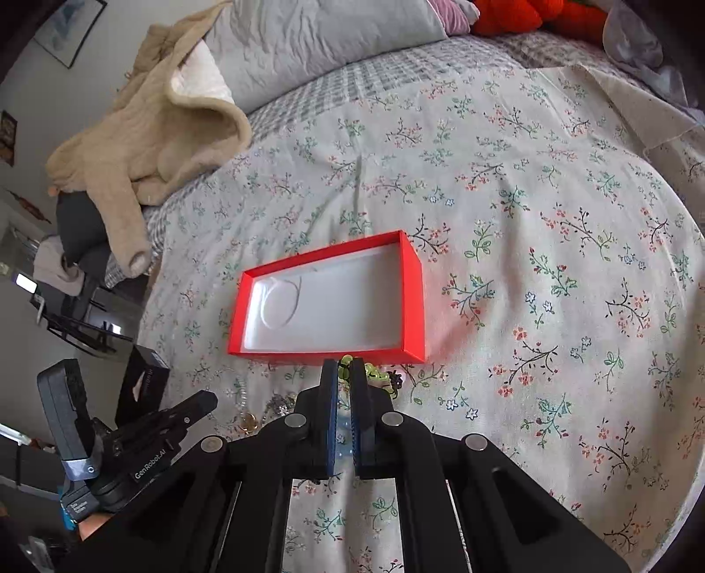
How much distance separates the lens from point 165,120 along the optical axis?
63.6 centimetres

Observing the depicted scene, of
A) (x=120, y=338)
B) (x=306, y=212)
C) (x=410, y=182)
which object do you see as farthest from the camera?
(x=120, y=338)

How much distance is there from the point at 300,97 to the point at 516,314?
2.023 feet

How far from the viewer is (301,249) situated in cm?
32.5

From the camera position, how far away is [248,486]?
0.162ft

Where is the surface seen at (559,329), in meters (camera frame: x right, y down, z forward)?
(0.171, 0.025, 0.164)

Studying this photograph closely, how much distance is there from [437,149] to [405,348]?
28.4 cm

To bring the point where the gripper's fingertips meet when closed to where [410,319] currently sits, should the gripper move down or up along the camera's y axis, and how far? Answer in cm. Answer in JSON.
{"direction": "up", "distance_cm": 2.2}

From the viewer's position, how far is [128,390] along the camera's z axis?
384 mm

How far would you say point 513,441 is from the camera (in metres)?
0.15

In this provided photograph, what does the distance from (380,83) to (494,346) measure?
1.506ft

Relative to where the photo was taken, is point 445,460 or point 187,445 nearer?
point 445,460

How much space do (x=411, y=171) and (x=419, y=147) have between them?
0.06 metres

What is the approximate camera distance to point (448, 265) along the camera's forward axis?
0.23 meters

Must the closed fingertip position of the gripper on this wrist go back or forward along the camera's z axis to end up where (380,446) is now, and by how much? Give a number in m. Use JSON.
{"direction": "back", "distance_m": 0.061}

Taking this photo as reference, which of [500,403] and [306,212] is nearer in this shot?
[500,403]

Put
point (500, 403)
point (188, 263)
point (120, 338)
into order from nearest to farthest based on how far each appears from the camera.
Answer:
point (500, 403) → point (188, 263) → point (120, 338)

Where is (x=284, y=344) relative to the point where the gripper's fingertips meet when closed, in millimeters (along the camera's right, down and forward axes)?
(-57, 7, 115)

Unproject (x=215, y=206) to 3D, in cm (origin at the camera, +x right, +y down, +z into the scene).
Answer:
(-28.1, -19.8, 51.5)

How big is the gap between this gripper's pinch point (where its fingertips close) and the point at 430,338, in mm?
112

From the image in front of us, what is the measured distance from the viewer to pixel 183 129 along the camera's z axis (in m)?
0.63

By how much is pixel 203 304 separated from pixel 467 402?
38.2cm

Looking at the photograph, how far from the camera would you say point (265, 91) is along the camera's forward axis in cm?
55.2

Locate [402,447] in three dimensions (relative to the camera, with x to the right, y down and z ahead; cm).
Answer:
(1.5, 4.0, 6.3)

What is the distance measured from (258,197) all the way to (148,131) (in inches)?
27.91

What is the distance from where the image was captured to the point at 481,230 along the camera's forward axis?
227 mm
